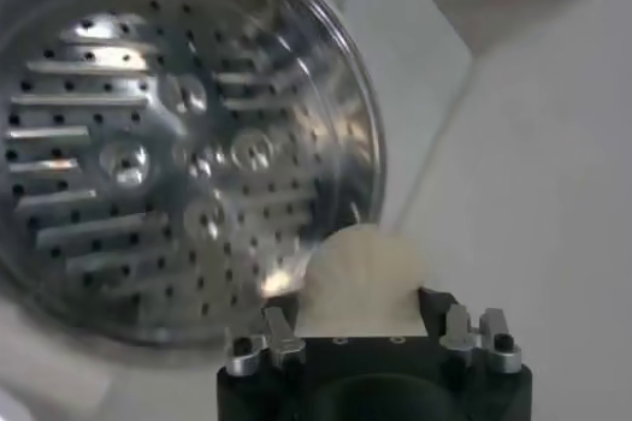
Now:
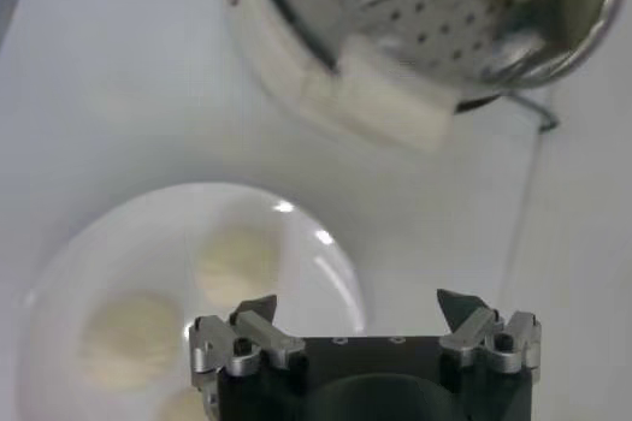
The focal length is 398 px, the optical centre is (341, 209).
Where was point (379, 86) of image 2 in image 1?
[20, 338]
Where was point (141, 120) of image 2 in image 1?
out of view
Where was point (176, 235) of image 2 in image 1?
out of view
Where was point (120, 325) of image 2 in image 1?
out of view
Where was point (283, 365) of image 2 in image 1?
on the gripper
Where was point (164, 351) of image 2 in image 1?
out of view
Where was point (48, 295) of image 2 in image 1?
out of view
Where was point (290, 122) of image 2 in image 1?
hidden
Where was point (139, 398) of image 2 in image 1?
out of view
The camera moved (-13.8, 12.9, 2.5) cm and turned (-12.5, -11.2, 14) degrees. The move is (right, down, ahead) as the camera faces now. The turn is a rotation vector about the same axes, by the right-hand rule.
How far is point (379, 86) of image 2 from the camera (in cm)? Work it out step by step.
Same point in image 1: (20, 338)
Lens distortion: small
With the camera's turn undone = (20, 338) rotated by (12.5, 11.2, -14) degrees = (168, 291)
Disparity in x = 168 − 379 = -211 px
Pixels from centre = 168 − 341 = -173 px
Depth = (focal length × move right − pixels from centre × move ahead) / disparity = (398 × (-13.8) − (-173) × 2.5) / (-211) = (-5492.4 − (-432.5)) / (-211) = -5059.9 / (-211) = 24.0 cm
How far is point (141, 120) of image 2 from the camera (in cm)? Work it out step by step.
Same point in image 1: out of view, so can't triangulate
Estimated depth ≈ 37.0 cm
